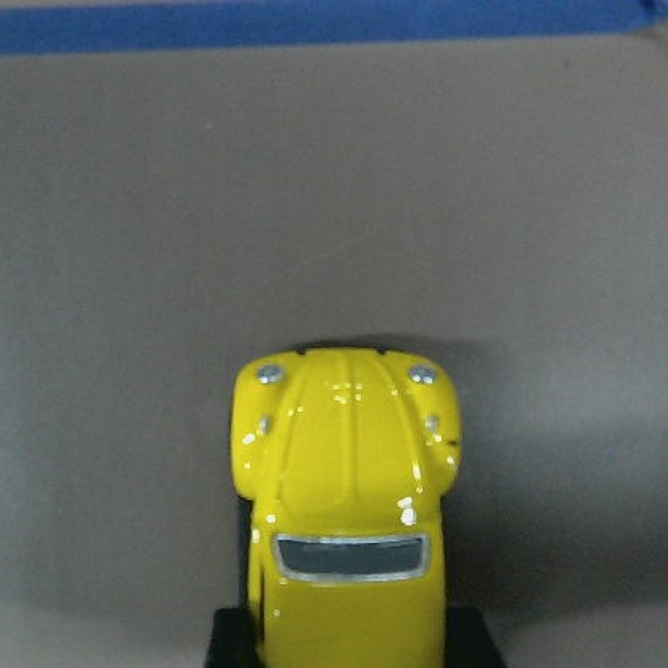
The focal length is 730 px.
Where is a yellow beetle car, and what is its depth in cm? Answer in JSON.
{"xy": [347, 434], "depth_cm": 14.6}
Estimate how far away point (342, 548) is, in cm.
14.2
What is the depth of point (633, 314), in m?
0.169
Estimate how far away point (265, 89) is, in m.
0.163
